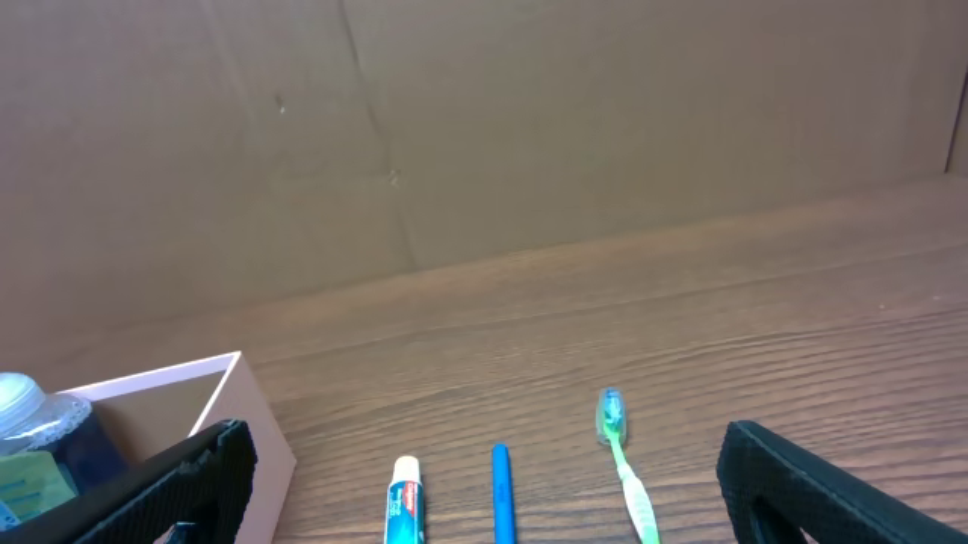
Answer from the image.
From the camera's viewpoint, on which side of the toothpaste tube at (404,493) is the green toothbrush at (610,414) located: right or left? right
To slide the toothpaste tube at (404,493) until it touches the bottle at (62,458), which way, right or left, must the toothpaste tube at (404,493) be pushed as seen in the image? left
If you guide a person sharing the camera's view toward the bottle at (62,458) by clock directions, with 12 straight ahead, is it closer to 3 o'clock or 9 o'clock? 9 o'clock
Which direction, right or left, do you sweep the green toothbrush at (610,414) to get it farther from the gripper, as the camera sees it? right
